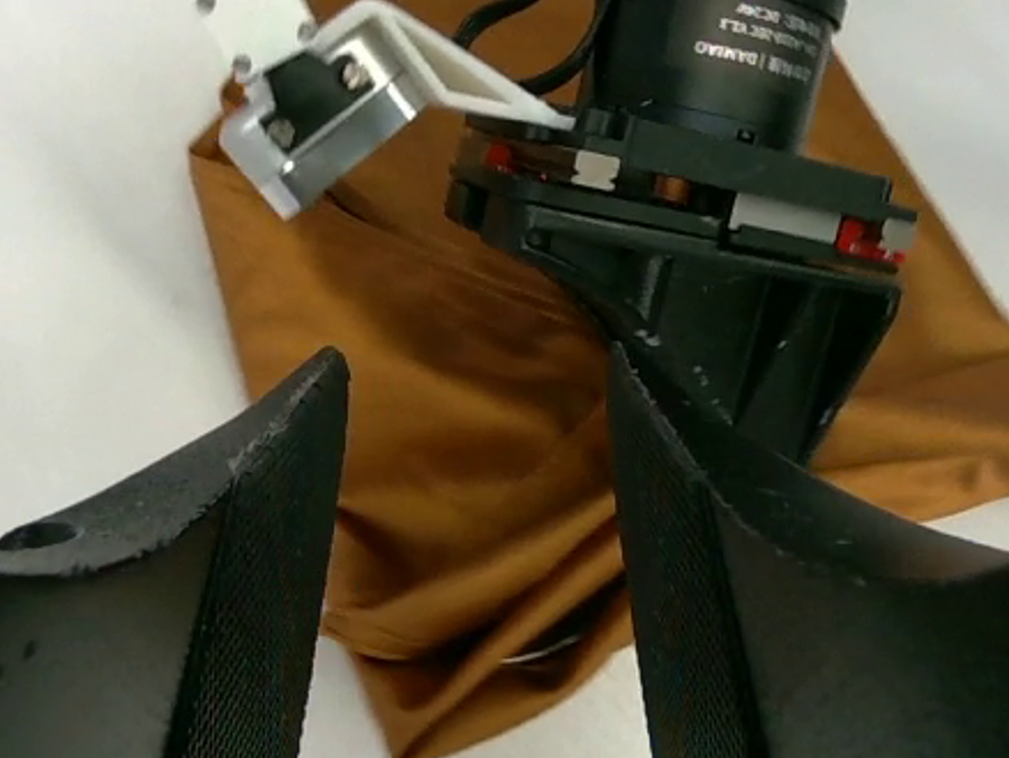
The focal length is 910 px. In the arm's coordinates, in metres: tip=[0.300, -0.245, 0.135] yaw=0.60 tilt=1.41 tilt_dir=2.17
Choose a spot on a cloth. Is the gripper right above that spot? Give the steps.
Cloth: at (478, 604)
Spot straight below the gripper: (467, 533)
Gap right in the image ≈ 0.003 m
Gap up in the image ≈ -0.019 m
Image right, in the arm's axes = (cos(yaw), sin(yaw)) = (cos(0.60), sin(0.60)) = (0.825, 0.565)
Image up, in the arm's axes = (-sin(yaw), cos(yaw)) = (-0.565, 0.825)
Move = gap right × image right + gap up × image up = 0.003 × (0.825, 0.565) + (-0.019) × (-0.565, 0.825) = (0.013, -0.014) m
Target = tip + move = (0.300, -0.245) + (0.013, -0.014) = (0.313, -0.259) m
Distance to move = √(0.013² + (-0.014)²) = 0.019 m
Lined up (within 0.02 m)? 0.019 < 0.02, so yes
